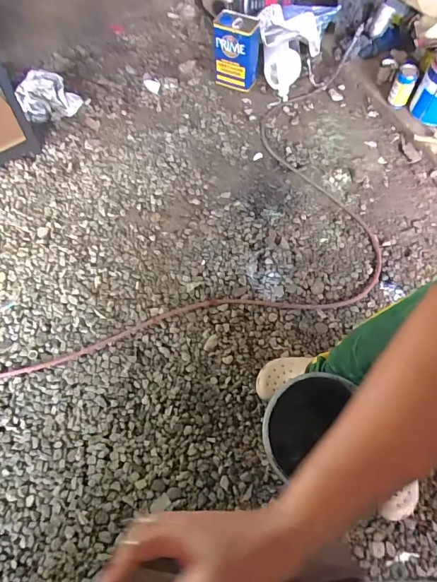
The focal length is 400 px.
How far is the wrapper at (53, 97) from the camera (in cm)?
164.4
